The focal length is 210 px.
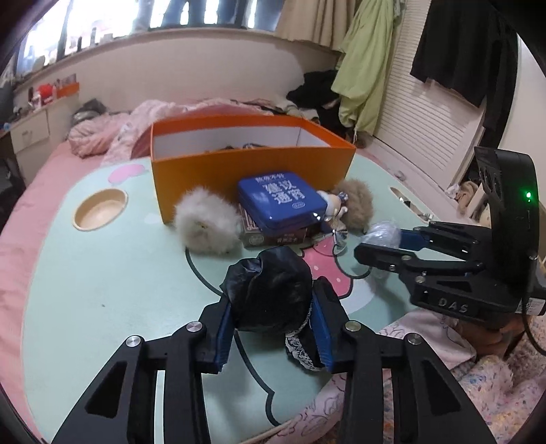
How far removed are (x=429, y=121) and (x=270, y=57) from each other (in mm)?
1056

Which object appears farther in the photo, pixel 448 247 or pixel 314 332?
pixel 448 247

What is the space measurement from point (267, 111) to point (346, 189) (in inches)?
43.88

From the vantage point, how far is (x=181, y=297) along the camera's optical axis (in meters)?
0.138

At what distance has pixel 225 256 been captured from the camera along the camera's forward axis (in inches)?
6.79

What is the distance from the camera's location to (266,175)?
0.197 metres

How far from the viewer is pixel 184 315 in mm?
129

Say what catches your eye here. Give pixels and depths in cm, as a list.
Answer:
- white fluffy ball [205,222]: 14.6 cm
- mint-green table [102,273]: 13.3 cm
- brown carton [273,236]: 16.9 cm

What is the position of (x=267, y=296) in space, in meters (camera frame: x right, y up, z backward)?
(-0.003, -0.032, -0.101)

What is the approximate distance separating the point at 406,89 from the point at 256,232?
3.871 feet

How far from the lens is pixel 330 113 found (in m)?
1.138

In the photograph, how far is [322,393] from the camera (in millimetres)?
91

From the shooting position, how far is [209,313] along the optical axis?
89 mm

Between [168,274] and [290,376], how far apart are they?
0.116 metres

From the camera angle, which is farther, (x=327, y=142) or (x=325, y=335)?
(x=327, y=142)

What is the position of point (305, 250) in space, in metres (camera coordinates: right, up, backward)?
(0.030, -0.016, -0.193)

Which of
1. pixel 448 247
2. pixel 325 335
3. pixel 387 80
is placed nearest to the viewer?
pixel 325 335

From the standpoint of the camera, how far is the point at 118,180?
22.6 cm
